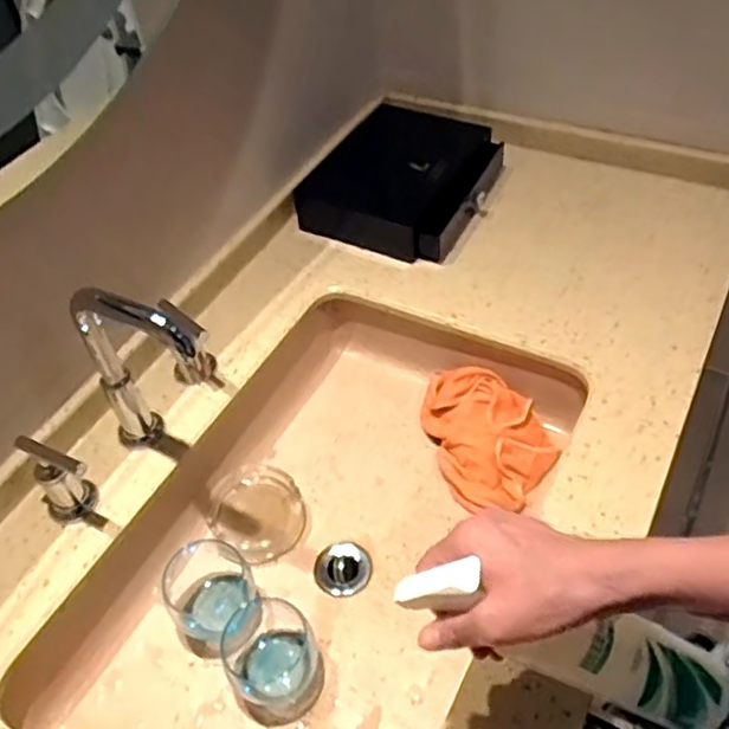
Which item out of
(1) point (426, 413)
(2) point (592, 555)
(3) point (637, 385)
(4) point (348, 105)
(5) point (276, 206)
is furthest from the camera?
(4) point (348, 105)

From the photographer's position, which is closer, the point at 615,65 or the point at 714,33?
the point at 714,33

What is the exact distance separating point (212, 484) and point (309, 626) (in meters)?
0.201

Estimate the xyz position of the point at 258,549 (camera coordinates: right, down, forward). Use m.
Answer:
(-0.117, 0.204, 0.794)

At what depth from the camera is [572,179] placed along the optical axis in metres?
1.064

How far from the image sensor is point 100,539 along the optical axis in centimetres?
70.5

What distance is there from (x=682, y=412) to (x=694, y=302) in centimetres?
17.6

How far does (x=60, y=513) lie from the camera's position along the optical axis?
72.1 centimetres

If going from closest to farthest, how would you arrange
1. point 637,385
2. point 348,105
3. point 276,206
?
point 637,385, point 276,206, point 348,105

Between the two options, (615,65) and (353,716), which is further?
(615,65)

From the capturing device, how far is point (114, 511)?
724mm

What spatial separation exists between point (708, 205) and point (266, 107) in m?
0.702

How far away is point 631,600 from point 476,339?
495mm

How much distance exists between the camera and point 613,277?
905 mm

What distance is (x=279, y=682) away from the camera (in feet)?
2.307

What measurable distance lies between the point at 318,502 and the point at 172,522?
0.166 m

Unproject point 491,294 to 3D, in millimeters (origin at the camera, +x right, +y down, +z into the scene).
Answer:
(157, -87, 888)

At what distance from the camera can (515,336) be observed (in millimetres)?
850

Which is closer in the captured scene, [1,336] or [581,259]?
[1,336]

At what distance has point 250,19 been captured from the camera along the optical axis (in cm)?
104.5

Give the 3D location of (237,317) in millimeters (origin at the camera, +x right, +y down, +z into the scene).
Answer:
(-161, -59, 912)

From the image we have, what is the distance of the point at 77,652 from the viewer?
0.731 m

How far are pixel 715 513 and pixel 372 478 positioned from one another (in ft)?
3.088
